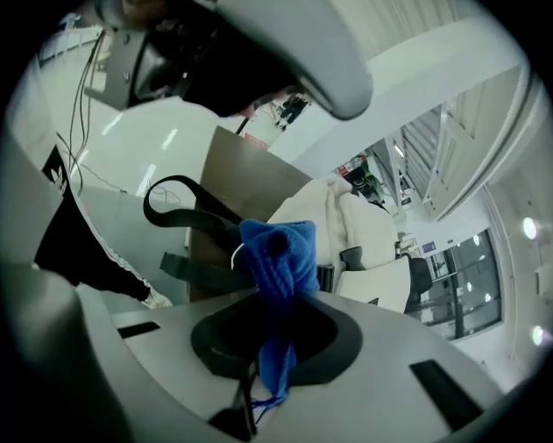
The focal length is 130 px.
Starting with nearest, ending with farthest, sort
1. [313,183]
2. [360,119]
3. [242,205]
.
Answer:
[313,183]
[242,205]
[360,119]

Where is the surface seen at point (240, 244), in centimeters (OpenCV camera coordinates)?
(-4.3, 2.7, 15.5)

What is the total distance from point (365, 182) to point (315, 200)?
134.7 cm

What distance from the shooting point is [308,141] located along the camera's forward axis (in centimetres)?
47.4

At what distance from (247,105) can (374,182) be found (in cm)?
155.1

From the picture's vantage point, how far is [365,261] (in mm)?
146

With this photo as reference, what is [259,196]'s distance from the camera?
23.9 centimetres

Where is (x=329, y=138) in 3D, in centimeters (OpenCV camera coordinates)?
(20.1, -31.7, 43.0)

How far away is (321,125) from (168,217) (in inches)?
22.09

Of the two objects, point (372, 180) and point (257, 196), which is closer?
point (257, 196)

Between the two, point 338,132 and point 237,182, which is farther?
point 338,132

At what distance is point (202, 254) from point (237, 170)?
160 mm

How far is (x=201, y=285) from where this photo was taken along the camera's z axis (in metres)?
0.126

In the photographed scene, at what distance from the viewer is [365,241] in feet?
0.519

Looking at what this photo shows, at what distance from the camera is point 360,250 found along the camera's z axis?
145 millimetres

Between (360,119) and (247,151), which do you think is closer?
(247,151)

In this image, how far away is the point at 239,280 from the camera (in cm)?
13.7

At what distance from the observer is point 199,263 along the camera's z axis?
0.130 meters

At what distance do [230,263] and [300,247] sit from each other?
103 millimetres

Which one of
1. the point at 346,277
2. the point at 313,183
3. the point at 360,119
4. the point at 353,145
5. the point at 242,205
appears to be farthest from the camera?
the point at 353,145

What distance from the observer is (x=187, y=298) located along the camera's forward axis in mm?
115

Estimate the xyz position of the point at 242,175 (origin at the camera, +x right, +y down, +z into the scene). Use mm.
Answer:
(-63, -83, 231)

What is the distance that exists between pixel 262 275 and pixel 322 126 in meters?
0.560
